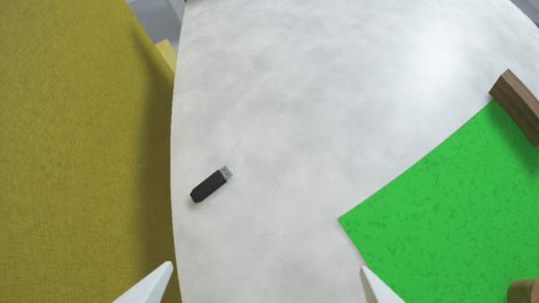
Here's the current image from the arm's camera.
Operator: Is the block at x=523, y=108 located at the right of the gripper, in this picture?
Robot: yep
Operator: How far from the tips of my gripper is the plug at x=210, y=184? [inches]
Robot: 5.8 in
Operator: You're looking through the wrist camera. How would you move to aim straight at the cylinder at x=524, y=292? [inches]
Robot: 9.7 in to the right / 2.2 in down
Operator: Relative to my gripper, is the point at x=394, y=80 on the left or the right?
Robot: right
Operator: What 3D move, in the hand's own frame, puts the fingertips on the point at x=404, y=144? [inches]
Robot: 5.6 in to the right / 1.4 in up / 5.6 in forward
Operator: What is the forward (approach-axis) distance from the jaw tips to the block at x=523, y=108? [inches]
Robot: 5.0 in
Operator: My fingers vs the point at x=102, y=254: how far apart, left to right? [inches]
Robot: 10.2 in to the left
